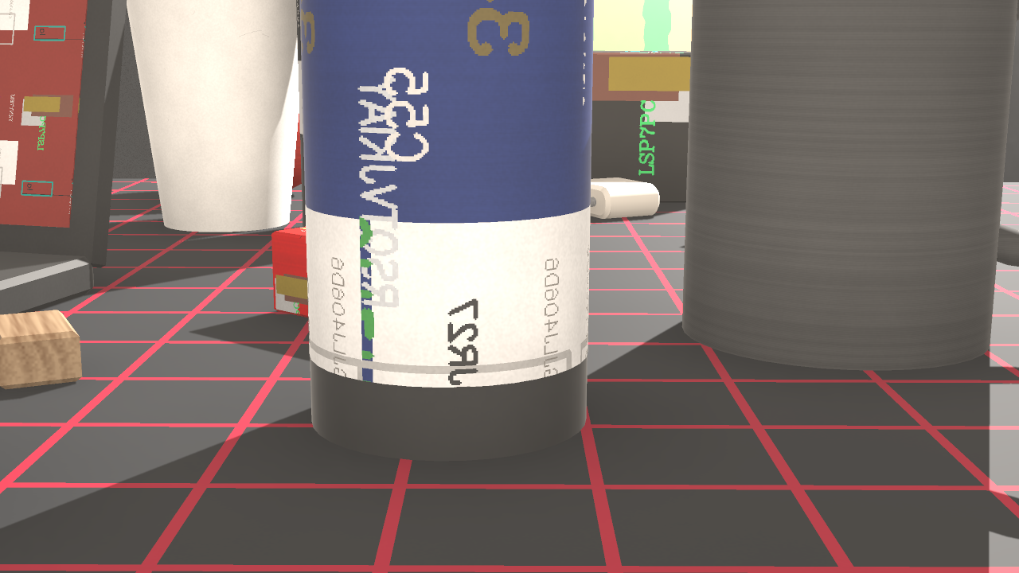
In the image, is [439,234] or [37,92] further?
[37,92]

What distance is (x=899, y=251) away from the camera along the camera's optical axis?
1.022 ft

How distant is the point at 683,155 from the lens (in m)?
0.62

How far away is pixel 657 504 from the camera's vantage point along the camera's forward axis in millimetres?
227

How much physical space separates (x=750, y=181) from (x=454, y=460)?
4.66 inches

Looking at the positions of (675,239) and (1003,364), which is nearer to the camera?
(1003,364)

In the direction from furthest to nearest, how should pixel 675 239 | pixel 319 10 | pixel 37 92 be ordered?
pixel 675 239
pixel 37 92
pixel 319 10

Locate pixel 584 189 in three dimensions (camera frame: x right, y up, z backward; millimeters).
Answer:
(15, 20, -258)

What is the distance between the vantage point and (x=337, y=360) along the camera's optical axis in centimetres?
25.4

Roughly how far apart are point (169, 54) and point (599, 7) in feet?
4.16

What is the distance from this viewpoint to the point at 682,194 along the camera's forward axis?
24.65 inches

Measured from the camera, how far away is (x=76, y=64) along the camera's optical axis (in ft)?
1.34

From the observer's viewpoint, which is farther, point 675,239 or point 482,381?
point 675,239

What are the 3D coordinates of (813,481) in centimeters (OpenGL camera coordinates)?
(5.7, -3.7, -23.8)

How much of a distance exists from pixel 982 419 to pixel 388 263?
0.14m

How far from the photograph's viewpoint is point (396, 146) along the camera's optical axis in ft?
0.78

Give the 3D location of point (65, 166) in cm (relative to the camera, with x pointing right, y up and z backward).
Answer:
(-14.2, 3.8, -40.6)

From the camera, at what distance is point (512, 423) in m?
0.25

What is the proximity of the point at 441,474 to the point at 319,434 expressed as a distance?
0.117 feet

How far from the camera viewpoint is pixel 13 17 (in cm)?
41.4

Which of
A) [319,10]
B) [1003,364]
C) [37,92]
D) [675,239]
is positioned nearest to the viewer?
[319,10]

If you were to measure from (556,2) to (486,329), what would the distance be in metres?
0.06
